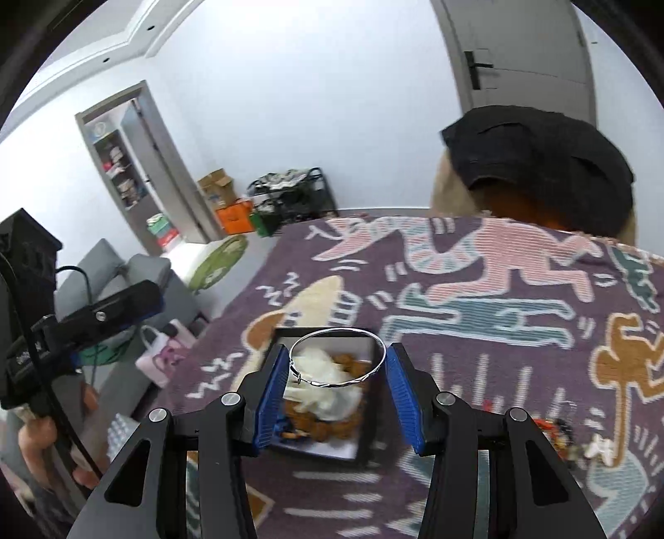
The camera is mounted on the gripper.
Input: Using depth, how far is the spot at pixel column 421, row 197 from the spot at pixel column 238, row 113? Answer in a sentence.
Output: My estimate is 1.56 metres.
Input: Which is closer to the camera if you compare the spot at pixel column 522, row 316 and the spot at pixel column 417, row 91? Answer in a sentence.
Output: The spot at pixel column 522, row 316 is in front.
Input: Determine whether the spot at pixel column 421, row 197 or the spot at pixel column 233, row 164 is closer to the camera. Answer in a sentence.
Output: Pretty sure it's the spot at pixel column 421, row 197.
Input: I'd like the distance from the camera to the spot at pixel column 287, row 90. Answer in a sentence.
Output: It's 1.34 metres away.
